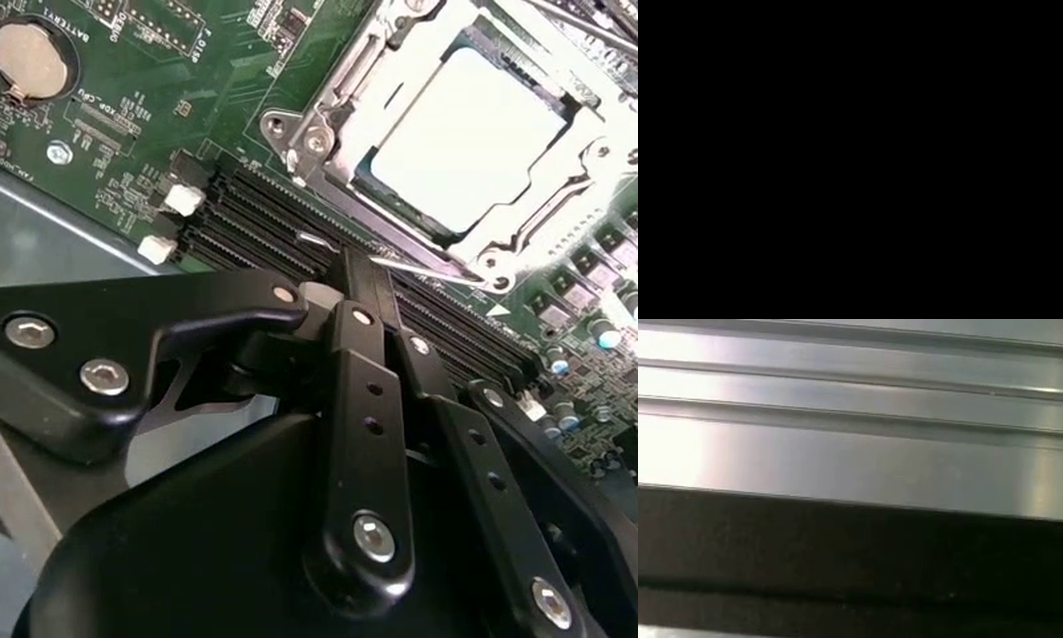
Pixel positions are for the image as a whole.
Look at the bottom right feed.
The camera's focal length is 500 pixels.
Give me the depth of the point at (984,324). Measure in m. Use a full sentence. Looking through the camera, the point at (984,324) is about 0.228 meters away.
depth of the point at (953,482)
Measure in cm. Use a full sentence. Looking through the camera, the point at (953,482) is about 22.2 centimeters away.
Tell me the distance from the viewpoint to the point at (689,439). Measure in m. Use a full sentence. From where the picture was taken, the point at (689,439) is about 0.225 meters away.
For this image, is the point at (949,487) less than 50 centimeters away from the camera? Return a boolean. True
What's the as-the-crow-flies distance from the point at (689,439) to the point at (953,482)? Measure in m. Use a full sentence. The distance of the point at (689,439) from the point at (953,482) is about 0.120 meters.
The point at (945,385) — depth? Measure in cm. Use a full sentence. The estimated depth of the point at (945,385) from the camera is 22.6 centimeters.
